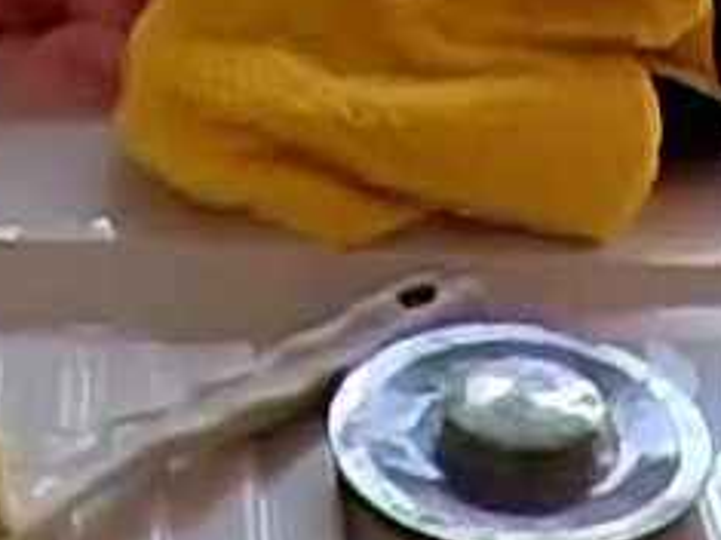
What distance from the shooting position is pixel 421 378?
50.3 centimetres

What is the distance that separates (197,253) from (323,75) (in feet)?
0.184

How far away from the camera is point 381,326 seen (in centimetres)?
51.4

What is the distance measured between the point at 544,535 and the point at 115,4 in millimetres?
245

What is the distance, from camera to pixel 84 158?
613 millimetres

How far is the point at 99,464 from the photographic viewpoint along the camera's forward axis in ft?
1.505

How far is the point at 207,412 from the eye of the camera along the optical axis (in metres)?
0.485

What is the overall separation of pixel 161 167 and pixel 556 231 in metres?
0.102

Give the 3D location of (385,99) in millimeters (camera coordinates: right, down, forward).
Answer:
(6, -42, 535)

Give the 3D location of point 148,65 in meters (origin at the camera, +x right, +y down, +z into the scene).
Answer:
(-0.050, -0.048, 0.521)

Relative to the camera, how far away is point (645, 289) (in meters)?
0.558

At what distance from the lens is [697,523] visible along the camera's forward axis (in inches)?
18.05

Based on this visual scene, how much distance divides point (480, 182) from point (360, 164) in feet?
0.103

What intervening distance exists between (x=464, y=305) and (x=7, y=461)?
121 mm

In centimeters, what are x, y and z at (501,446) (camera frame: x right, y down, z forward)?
(3.0, 3.8, 46.3)

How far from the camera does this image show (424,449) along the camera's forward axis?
1.536ft

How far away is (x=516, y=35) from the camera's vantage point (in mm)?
543
